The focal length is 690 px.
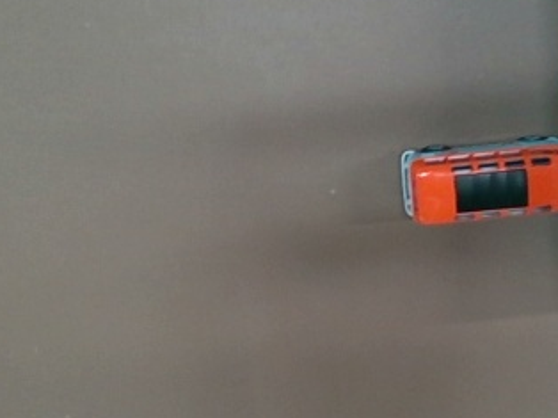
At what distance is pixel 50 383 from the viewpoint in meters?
0.60

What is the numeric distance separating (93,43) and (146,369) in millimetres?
264

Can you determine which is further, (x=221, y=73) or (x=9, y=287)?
(x=9, y=287)

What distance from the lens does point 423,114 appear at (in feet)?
1.66

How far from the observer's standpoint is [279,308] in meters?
0.56

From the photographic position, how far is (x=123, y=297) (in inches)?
22.44

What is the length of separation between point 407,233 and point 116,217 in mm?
227

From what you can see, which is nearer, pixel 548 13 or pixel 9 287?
pixel 548 13

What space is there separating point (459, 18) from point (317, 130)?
132 mm

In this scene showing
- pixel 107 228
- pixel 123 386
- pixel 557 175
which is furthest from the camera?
pixel 123 386

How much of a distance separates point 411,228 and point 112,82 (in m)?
0.25

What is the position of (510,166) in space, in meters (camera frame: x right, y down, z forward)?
(0.158, -0.029, 0.456)

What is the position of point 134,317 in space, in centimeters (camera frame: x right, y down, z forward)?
(-11.6, 8.8, 57.4)

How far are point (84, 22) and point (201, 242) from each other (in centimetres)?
18.4

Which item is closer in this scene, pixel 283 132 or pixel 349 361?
pixel 283 132

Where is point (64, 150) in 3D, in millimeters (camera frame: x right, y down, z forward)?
(-161, -45, 542)

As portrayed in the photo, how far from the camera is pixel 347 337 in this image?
0.56 meters

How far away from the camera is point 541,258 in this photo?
1.719ft

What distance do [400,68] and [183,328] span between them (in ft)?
0.89

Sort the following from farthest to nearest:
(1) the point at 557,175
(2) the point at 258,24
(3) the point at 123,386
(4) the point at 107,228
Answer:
(3) the point at 123,386
(4) the point at 107,228
(2) the point at 258,24
(1) the point at 557,175

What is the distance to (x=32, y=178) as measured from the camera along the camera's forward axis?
0.55 metres

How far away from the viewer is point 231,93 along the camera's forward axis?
51.6 centimetres

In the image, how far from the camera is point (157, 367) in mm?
584
